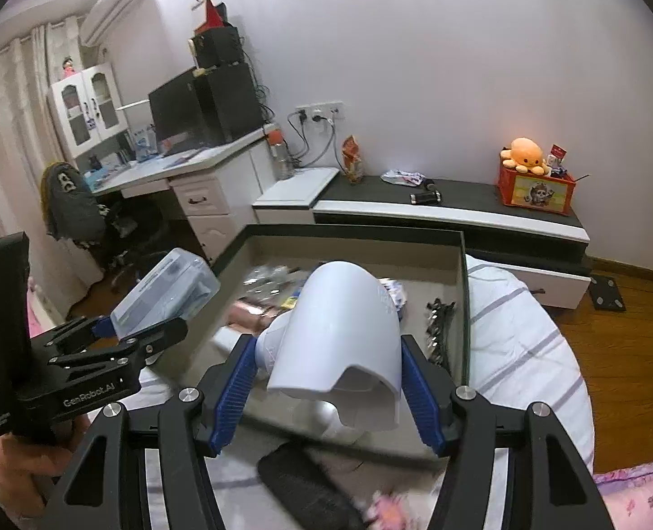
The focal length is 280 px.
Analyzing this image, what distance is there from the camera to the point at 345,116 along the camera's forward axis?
3.922ft

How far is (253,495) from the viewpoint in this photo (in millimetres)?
156

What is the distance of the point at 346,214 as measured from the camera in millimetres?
1109

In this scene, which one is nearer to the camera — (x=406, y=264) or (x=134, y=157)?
(x=406, y=264)

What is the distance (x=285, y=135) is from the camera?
53.37 inches

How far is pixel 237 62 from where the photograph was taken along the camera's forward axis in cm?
101.6

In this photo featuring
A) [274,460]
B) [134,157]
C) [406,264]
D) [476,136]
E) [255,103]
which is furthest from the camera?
[134,157]

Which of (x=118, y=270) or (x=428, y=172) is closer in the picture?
(x=428, y=172)

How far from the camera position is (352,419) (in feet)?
0.335

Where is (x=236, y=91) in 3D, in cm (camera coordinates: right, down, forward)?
(-41.5, -81.0, 106.7)

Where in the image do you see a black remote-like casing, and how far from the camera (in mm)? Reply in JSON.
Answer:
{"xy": [307, 494], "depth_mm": 148}

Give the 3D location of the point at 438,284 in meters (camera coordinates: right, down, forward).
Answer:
(0.127, 0.022, 0.298)

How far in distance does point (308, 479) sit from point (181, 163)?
4.151ft

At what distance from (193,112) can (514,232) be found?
1.662 meters

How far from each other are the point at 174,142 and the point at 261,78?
812mm

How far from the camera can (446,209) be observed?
3.255ft

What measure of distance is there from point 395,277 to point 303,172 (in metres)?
1.229

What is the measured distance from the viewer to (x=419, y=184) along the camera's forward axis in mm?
1157
